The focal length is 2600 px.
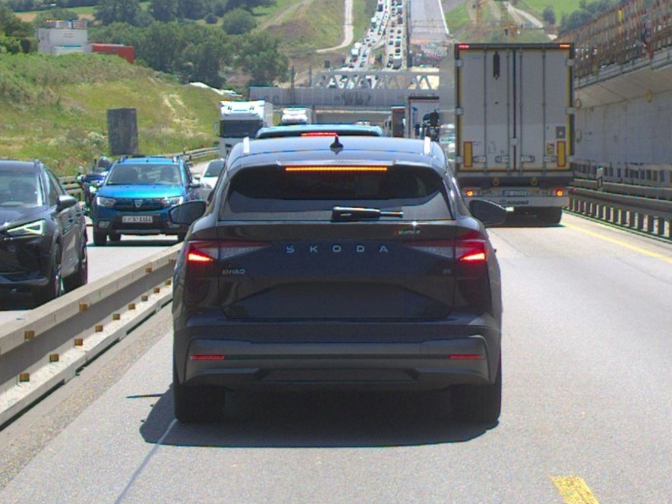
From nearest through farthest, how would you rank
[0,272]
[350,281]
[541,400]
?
[350,281] → [541,400] → [0,272]

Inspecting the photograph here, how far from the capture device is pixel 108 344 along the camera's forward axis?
730 inches

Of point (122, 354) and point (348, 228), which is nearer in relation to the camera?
point (348, 228)

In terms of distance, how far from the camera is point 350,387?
1353cm

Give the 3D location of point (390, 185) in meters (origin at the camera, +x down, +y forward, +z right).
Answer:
(-0.35, 13.74, 0.29)

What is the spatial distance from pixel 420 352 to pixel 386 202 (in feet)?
2.65

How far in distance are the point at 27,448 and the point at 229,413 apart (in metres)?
1.24

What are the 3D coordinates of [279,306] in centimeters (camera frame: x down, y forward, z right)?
(28, 1350, -29)

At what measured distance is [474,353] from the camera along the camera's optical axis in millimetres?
13371

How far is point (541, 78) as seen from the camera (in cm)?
5630

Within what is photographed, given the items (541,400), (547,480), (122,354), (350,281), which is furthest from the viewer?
(122,354)

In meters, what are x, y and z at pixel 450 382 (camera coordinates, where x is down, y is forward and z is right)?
(0.67, 13.48, 0.60)

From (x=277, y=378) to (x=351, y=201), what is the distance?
0.99m

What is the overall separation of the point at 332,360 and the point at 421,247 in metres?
0.74

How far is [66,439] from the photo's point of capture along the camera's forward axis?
13.8 m

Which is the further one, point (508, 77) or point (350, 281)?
point (508, 77)

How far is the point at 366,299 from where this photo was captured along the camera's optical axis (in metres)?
13.5

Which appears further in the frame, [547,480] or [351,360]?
[351,360]

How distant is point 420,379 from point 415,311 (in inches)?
14.7

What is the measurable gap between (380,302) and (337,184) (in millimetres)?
695

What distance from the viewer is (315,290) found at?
43.9ft

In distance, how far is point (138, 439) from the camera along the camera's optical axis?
547 inches

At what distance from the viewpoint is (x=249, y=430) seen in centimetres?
1397
